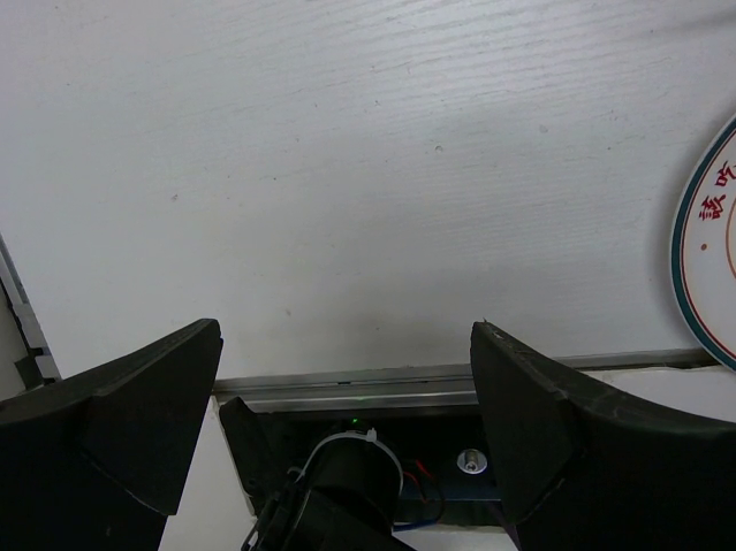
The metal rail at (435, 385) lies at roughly 29.4 cm from the camera.
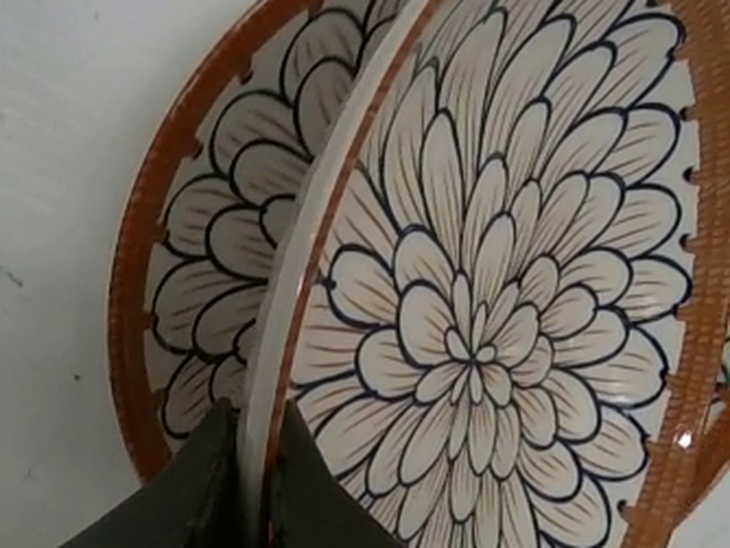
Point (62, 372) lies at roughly 22.8 cm from the camera.
